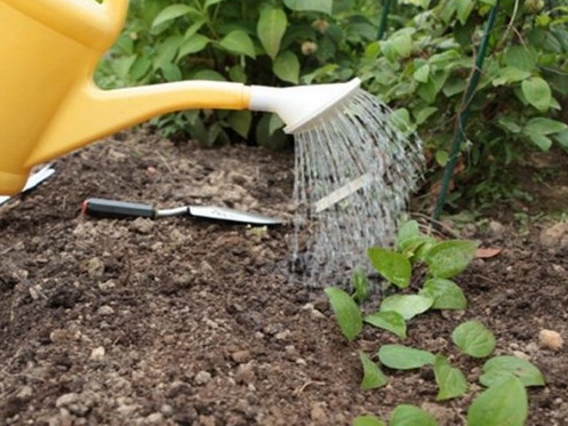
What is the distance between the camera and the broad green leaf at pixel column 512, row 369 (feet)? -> 4.8
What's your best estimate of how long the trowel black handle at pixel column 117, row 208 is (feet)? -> 0.3
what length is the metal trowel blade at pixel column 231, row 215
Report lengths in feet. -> 0.4
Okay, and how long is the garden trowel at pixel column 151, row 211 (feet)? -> 0.9
